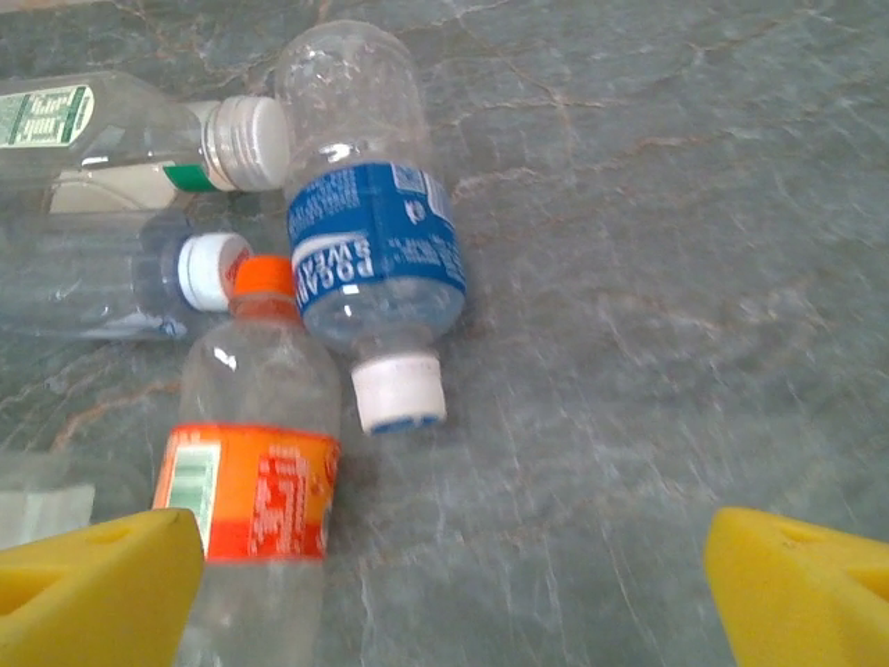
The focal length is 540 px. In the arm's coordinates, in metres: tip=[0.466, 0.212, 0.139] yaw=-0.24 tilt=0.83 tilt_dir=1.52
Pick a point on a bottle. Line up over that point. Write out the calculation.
Bottle: at (381, 284)
Going straight down, the gripper lands at: (516, 532)
Offset right in the picture ~ -0.034 m
Offset up in the picture ~ 0.075 m
Picture right, in the arm's axes = (cos(yaw), sin(yaw)) = (cos(-0.24), sin(-0.24)) = (0.971, -0.238)
Picture up, in the arm's axes = (-sin(yaw), cos(yaw)) = (0.238, 0.971)
Move = offset right * picture right + offset up * picture up = -0.034 * (0.971, -0.238) + 0.075 * (0.238, 0.971) = (-0.015, 0.081) m
New position = tip + move = (0.466, 0.212) + (-0.015, 0.081) = (0.451, 0.293) m
Distance to move = sqrt((-0.015)**2 + 0.081**2) = 0.082 m
Already lined up (within 0.02 m)? 0.082 >= 0.02, so no
